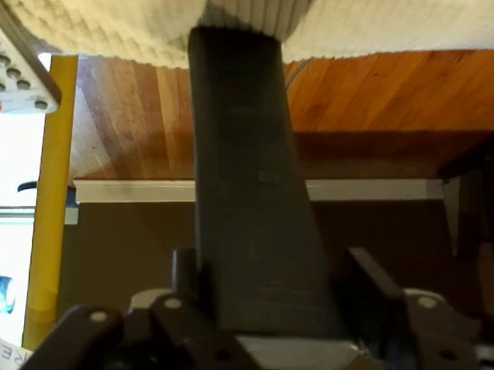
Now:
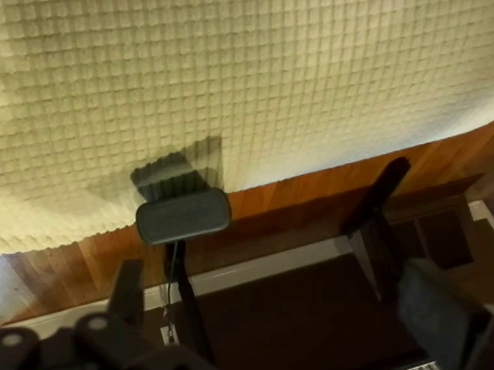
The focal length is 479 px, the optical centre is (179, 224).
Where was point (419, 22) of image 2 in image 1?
out of view
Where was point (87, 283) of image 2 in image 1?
[161, 159]
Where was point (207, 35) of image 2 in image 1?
out of view
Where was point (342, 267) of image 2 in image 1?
[425, 212]
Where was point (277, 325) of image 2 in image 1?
[337, 250]
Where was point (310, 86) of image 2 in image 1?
out of view
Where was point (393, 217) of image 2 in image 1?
out of view
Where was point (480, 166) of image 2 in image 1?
out of view
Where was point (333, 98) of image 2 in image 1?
out of view
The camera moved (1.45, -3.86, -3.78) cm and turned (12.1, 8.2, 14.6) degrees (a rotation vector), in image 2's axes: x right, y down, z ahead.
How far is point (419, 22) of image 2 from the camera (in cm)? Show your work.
In image 1: out of view, so can't triangulate
Depth by eye ≈ 24.6 cm
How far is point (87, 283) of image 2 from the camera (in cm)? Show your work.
In image 1: (161, 159)
Lens distortion: small
Without the rotation = (161, 159) rotated by (-12.1, -8.2, -14.6) degrees = (89, 275)
Parallax in y = 275 − 283 = -8 px, too small to triangulate
Depth by eye ≈ 217.1 cm
